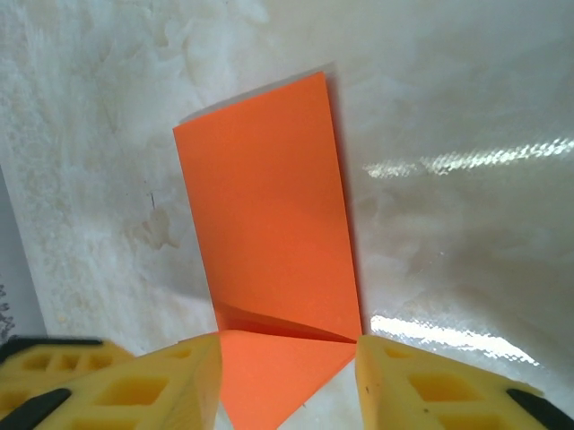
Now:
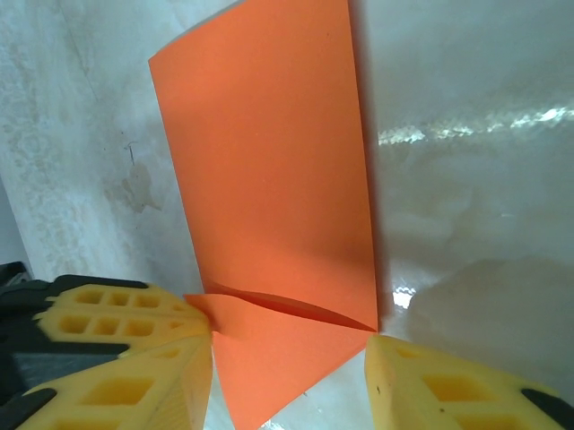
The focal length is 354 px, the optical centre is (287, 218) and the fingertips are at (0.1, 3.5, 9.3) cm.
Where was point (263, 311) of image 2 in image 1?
[268, 334]
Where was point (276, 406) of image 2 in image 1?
[279, 419]
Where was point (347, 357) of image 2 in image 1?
[339, 368]
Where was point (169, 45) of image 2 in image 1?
[192, 119]
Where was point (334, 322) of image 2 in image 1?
[326, 339]
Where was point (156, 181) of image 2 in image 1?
[174, 223]
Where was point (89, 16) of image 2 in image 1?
[120, 87]
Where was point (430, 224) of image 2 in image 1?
[394, 262]
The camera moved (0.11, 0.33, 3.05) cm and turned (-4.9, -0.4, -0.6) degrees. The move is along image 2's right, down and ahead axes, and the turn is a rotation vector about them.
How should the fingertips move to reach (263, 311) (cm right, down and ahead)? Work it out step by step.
In image 1: (268, 334)
Lens distortion: small
With the camera's turn undone = (268, 334) rotated by (4.9, 0.4, 0.6) degrees = (270, 301)
Shift in y = 301 - 311 = -10 px
Pixels from centre = 301 - 218 = 83 px
Depth = (focal length * move down - pixels from centre * move ahead) / shift = (354 * 0.33 - 83 * 3.05) / (-10) = (116.82 - 253.15) / (-10) = -136.33 / (-10) = 13.6 cm
Right of the camera = (x - centre x) * depth / focal length = (263 - 287) * 13.6 / 354 = -0.9 cm
Down from the camera = (y - centre y) * depth / focal length = (311 - 218) * 13.6 / 354 = 3.6 cm
Offset = (right, down, depth) - fingertips = (-0.9, 3.6, 13.6) - (0.1, 3.5, 9.3) = (-1.0, 0.1, 4.3) cm
Between the fingers? no
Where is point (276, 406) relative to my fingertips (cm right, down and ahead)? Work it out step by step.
In image 1: (279, 419)
Lens distortion: small
With the camera's turn undone = (279, 419) rotated by (4.9, 0.4, 0.6) degrees = (280, 381)
Shift in y = 381 - 406 = -25 px
Pixels from centre = 381 - 218 = 163 px
Depth = (focal length * move down - pixels from centre * move ahead) / shift = (354 * 0.33 - 163 * 3.05) / (-25) = (116.82 - 497.15) / (-25) = -380.33 / (-25) = 15.2 cm
Right of the camera = (x - centre x) * depth / focal length = (276 - 287) * 15.2 / 354 = -0.5 cm
Down from the camera = (y - centre y) * depth / focal length = (406 - 218) * 15.2 / 354 = 8.1 cm
Offset = (right, down, depth) - fingertips = (-0.5, 8.1, 15.2) - (0.1, 3.5, 9.3) = (-0.6, 4.6, 5.9) cm
Between the fingers? no
